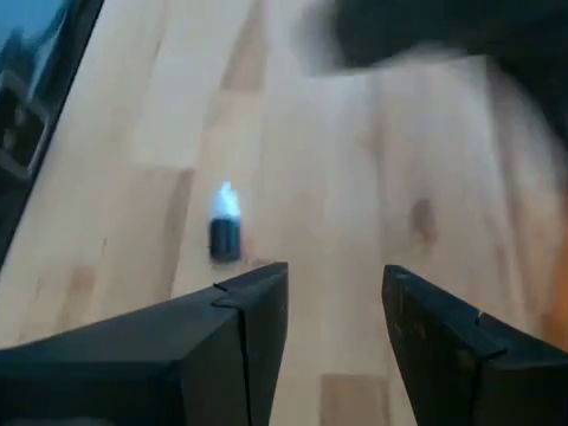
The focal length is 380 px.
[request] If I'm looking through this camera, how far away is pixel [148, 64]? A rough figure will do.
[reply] 11 inches
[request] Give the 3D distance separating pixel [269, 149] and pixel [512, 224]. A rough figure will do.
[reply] 7 inches
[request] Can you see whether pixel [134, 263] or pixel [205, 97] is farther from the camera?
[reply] Pixel [205, 97]
